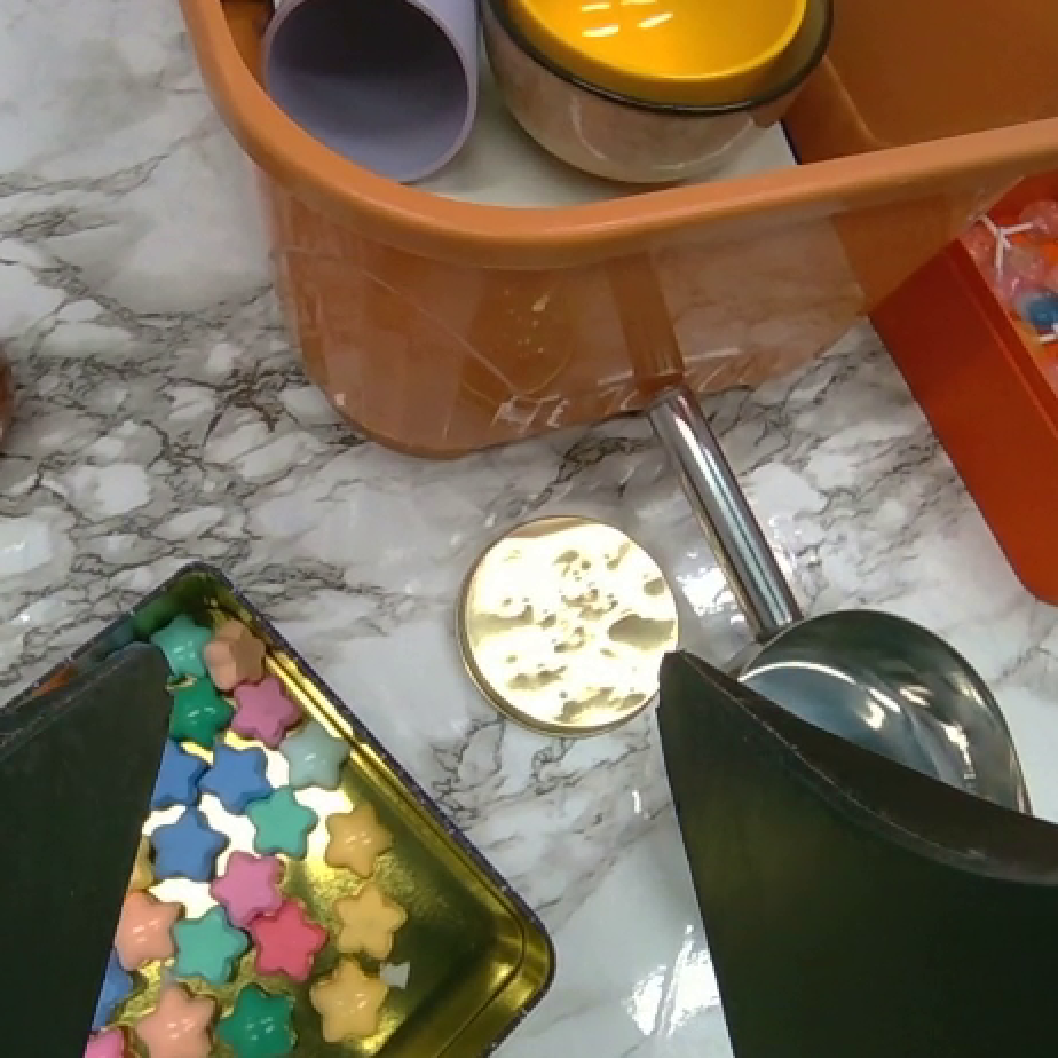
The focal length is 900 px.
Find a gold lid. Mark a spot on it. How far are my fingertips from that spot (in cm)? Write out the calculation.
Where the fingertips would meet: pixel (402, 674), depth ≈ 14.9 cm
Gold lid: pixel (569, 617), depth ≈ 33.7 cm
Forward = object depth - fingertip depth = 33.7 - 14.9 = 18.8 cm
Right of the fingertips ≈ 5.4 cm
Down from the fingertips ≈ 0.2 cm
Total distance = sqrt(forward^2 + right^2 + down^2) = sqrt(18.8^2 + 5.4^2 + 0.2^2) = 19.6 cm
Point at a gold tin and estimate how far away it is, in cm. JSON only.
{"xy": [472, 960], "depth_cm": 29.3}
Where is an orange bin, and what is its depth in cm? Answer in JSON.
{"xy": [452, 321], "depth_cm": 24.2}
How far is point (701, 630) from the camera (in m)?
0.352
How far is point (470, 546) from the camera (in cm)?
35.3
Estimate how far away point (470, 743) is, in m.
0.328
